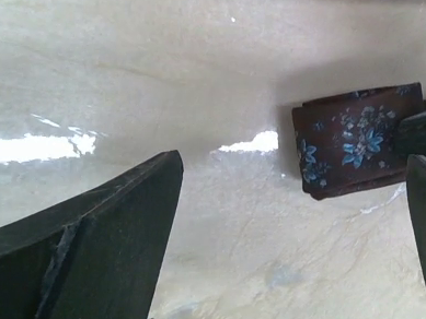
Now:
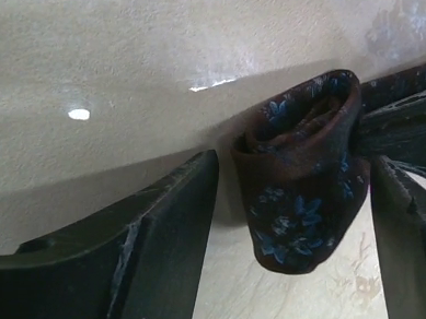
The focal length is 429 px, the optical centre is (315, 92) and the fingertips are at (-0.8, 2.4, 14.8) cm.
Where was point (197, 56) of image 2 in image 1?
[317, 70]
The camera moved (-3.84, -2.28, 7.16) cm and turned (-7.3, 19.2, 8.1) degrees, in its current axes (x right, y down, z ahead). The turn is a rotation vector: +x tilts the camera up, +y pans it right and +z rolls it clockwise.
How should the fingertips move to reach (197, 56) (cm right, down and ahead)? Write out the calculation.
Same point in image 1: (317, 70)
Lens distortion: small
Corrected for the turn = (317, 70) rotated by (7.3, -19.2, -8.1) degrees = (159, 22)
Shift in x = 159 − 197 = -38 px
Pixels from centre = 159 − 315 = -156 px
Depth = (focal length × move right − pixels from centre × move ahead) / shift = (429 × (-3.84) − (-156) × 7.16) / (-38) = (-1647.36 − (-1116.96)) / (-38) = -530.4 / (-38) = 14.0 cm
Right of the camera = (x − centre x) × depth / focal length = (197 − 315) × 14.0 / 429 = -3.9 cm
Down from the camera = (y − centre y) × depth / focal length = (56 − 92) × 14.0 / 429 = -1.2 cm
From the fingertips = (right, down, depth) − fingertips = (-3.9, -1.2, 14.0) − (-0.8, 2.4, 14.8) = (-3.1, -3.6, -0.8) cm
Between the fingers? no
